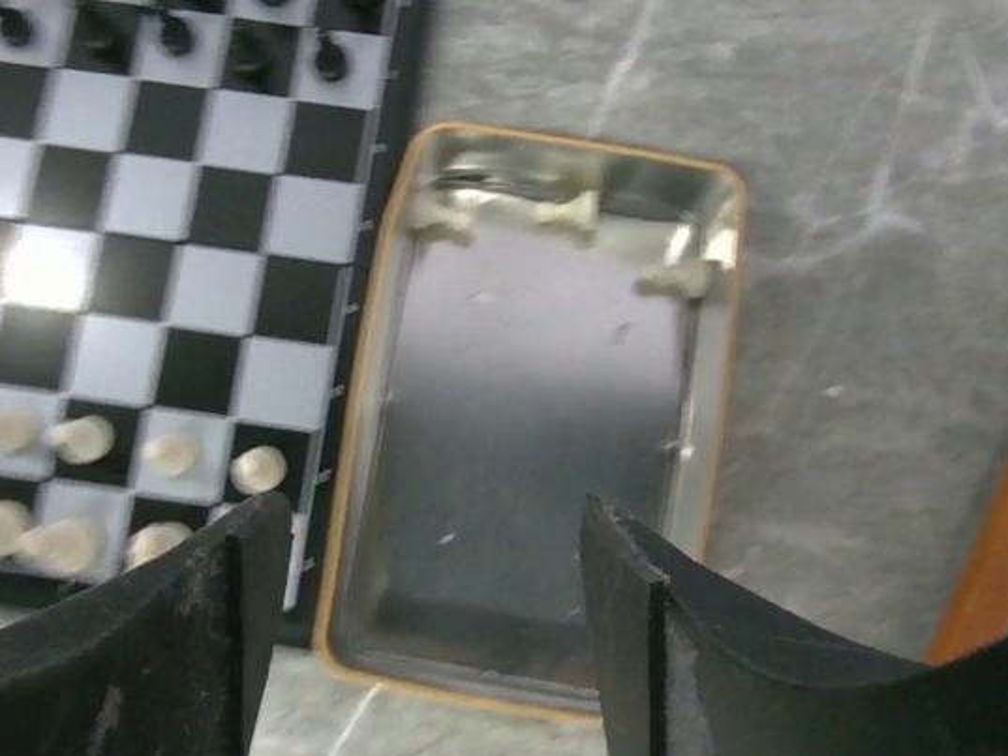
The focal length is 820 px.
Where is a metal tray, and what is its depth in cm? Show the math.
Pixel: (520, 456)
Endpoints: (490, 706), (580, 141)
Size in the image = √((580 - 490)² + (706 - 141)²) = 572 px
Physical size ≈ 20.5 cm
Distance from the camera = focal length · physical size / size in the image = 820 · 20.5 / 572 = 29.4 cm
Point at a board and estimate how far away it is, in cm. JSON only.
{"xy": [124, 175], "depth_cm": 31.3}
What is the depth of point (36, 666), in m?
0.079
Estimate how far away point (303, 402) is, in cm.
30.1
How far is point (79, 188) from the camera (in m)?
0.312
